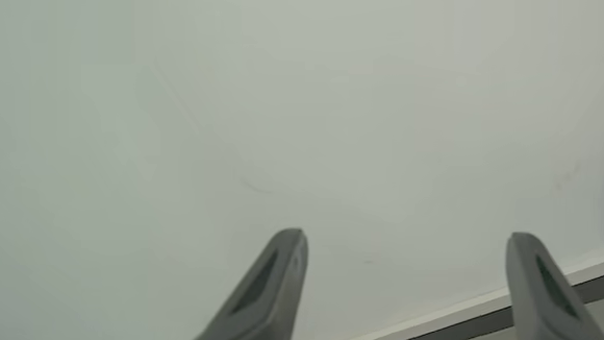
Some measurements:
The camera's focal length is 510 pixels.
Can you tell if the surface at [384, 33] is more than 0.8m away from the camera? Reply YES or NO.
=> NO.
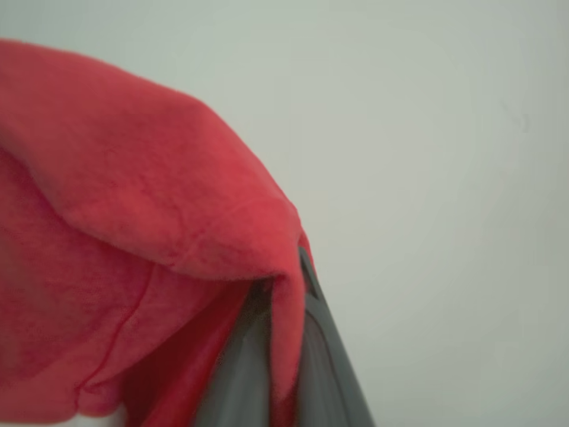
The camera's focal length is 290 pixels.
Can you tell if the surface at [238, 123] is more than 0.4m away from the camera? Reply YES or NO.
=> NO.
